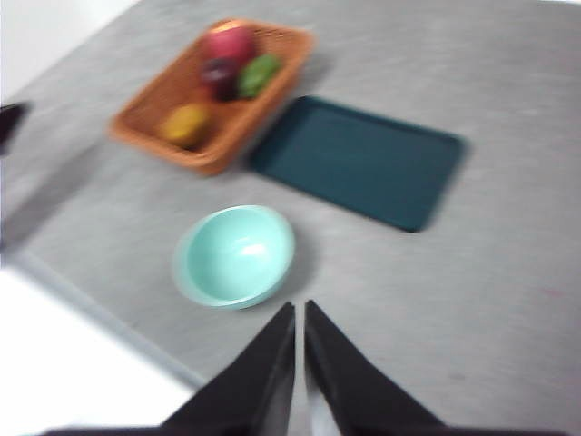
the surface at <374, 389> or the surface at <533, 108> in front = The surface at <374, 389>.
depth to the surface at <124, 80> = 74 cm.
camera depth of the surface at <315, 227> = 50 cm.
